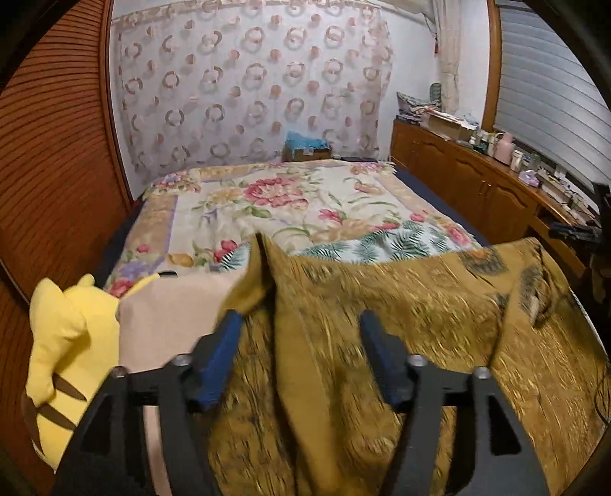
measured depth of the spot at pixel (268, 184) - 1020 mm
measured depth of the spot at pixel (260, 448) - 94 mm
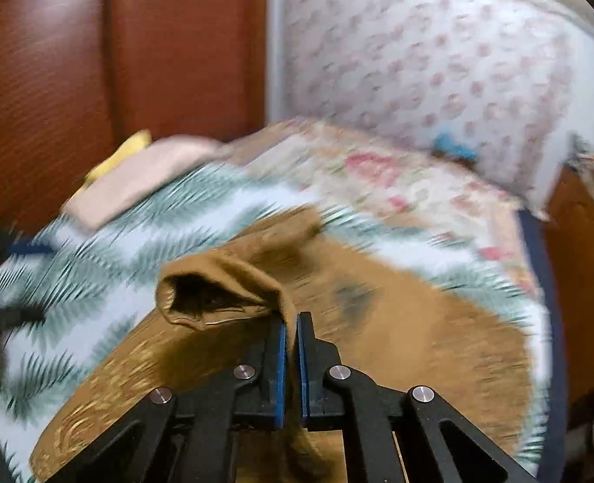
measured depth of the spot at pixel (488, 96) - 1324 mm
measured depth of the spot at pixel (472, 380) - 212 mm
